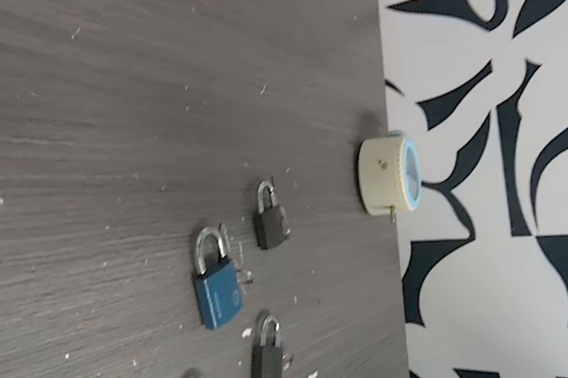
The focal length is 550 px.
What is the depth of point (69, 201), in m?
0.30
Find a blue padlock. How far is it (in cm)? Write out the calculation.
Position in the image: (218, 290)
Endpoints: (204, 228), (225, 322)
Span in the image = √((225 − 204)² + (322 − 228)²) = 96 px
Real span ≈ 6.4 cm
Depth = focal length × real span / span in the image = 550 × 6.4 / 96 = 36.7 cm
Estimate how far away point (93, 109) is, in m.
0.32
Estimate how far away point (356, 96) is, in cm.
66.3
